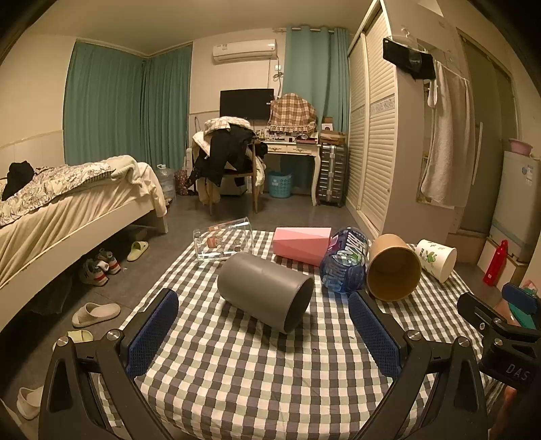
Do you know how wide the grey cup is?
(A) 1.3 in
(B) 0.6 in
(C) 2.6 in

(C) 2.6 in

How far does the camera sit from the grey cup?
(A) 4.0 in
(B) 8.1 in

(B) 8.1 in

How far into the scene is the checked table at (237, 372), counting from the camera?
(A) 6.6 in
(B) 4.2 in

(A) 6.6 in

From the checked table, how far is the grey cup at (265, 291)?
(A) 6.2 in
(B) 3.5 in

(B) 3.5 in

